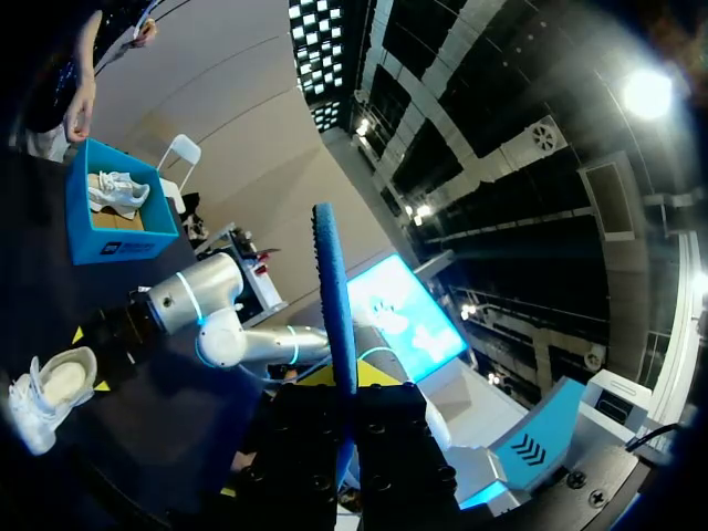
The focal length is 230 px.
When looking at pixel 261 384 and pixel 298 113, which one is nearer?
pixel 261 384

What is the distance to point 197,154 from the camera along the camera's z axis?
1.439 metres

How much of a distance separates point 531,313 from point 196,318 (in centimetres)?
698.5

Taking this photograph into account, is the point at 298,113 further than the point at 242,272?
Yes

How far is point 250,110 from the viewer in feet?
5.936

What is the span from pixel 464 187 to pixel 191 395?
6358mm

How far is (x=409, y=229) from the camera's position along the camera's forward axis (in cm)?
816.9

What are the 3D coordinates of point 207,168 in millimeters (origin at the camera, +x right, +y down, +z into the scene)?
(-1573, -1112, 2020)

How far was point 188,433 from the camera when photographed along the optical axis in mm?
367

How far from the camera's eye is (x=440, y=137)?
4947mm

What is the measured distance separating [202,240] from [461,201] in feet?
20.022

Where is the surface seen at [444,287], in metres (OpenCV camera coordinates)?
(3.341, 0.588, 8.034)

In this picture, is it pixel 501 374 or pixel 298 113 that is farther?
pixel 501 374

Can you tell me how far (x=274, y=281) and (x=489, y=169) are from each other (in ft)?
16.282

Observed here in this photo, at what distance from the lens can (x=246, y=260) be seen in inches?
65.67

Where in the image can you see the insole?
(333, 288)

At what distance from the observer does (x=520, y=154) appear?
3.328 meters

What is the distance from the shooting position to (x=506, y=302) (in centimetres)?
573.2
